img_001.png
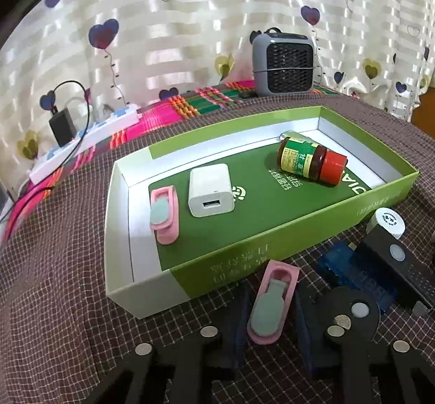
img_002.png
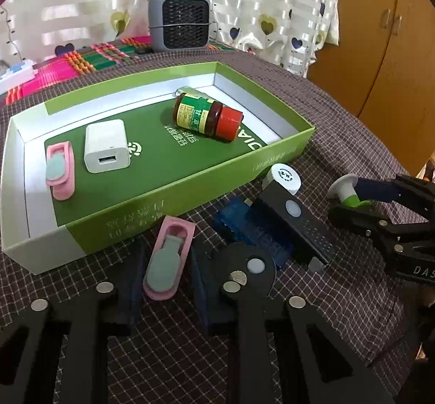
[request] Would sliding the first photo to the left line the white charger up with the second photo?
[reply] yes
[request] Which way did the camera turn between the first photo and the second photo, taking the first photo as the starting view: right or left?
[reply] right
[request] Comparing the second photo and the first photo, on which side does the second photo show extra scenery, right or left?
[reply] right
